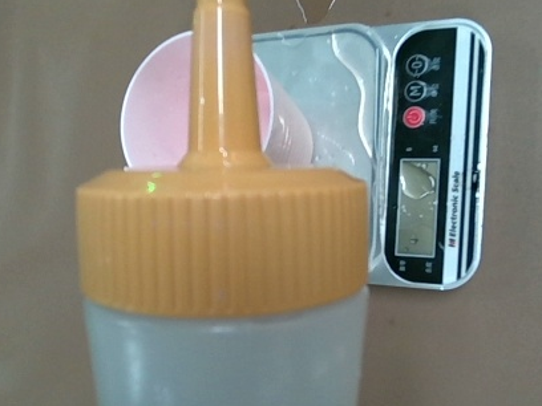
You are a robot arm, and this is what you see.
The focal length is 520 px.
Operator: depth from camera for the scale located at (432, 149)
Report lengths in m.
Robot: 0.282
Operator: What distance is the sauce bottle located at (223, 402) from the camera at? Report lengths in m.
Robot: 0.074
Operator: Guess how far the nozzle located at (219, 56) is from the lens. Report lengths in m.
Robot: 0.088
